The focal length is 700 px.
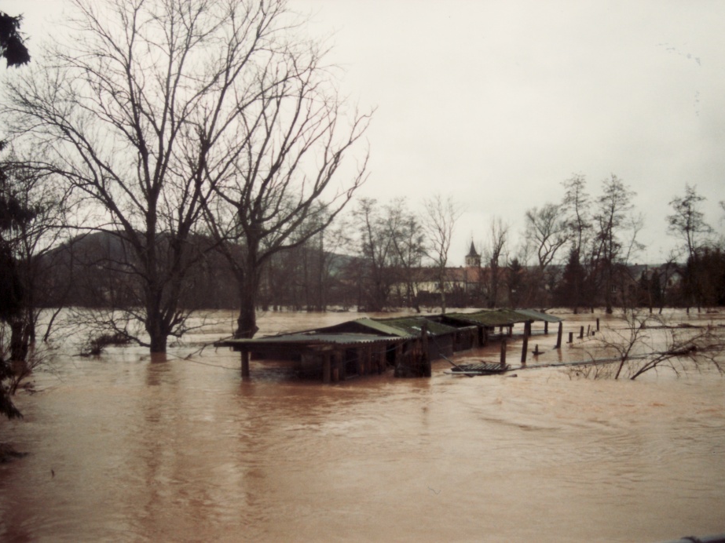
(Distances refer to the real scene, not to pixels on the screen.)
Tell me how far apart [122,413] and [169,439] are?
144 inches

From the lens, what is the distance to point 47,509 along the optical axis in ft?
29.0

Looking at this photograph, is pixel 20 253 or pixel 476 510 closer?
pixel 476 510

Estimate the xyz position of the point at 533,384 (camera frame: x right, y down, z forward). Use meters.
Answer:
(4.98, 3.28, 20.34)

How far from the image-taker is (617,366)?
24029 millimetres

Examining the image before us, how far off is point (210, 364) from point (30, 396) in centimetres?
869

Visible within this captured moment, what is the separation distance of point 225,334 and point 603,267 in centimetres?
4243

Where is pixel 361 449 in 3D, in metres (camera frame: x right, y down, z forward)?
(-0.01, 3.10, 12.22)

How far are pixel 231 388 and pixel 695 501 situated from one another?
1426cm

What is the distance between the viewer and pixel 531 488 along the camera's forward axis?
31.5 ft

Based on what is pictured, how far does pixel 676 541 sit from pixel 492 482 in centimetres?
491

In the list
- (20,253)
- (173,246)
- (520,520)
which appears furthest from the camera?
(173,246)

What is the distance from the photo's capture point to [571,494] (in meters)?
9.26

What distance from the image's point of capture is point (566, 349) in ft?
109

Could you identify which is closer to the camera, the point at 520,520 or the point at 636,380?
the point at 520,520

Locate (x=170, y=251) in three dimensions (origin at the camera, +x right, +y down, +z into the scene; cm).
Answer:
(-856, -89, 3133)

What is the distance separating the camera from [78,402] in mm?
17923

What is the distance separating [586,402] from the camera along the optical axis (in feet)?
55.0

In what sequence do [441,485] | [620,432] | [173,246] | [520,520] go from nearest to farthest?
1. [520,520]
2. [441,485]
3. [620,432]
4. [173,246]

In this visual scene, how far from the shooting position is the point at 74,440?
518 inches

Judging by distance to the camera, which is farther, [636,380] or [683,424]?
[636,380]

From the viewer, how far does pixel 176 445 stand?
12.7m

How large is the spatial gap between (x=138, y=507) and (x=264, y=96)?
22.7m
